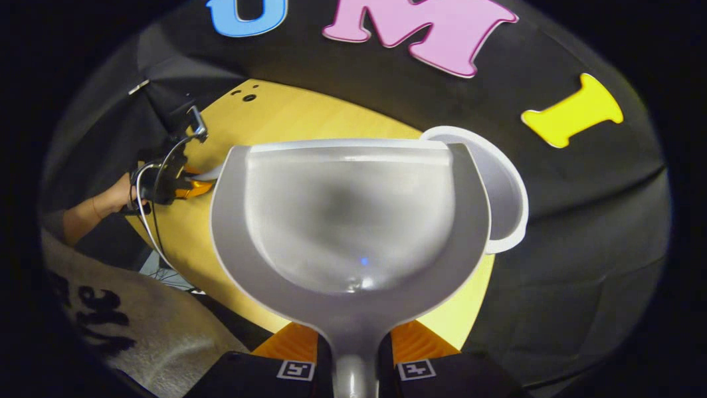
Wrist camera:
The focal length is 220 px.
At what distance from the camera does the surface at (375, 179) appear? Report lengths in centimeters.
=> Approx. 16.8 cm
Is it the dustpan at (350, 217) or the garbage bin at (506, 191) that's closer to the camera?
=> The dustpan
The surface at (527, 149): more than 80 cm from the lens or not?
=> No
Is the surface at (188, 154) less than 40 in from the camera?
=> Yes
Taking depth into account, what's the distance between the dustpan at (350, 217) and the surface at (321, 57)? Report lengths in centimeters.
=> Approx. 62.7 cm
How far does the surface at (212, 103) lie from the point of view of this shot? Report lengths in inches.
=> Approx. 26.1 in
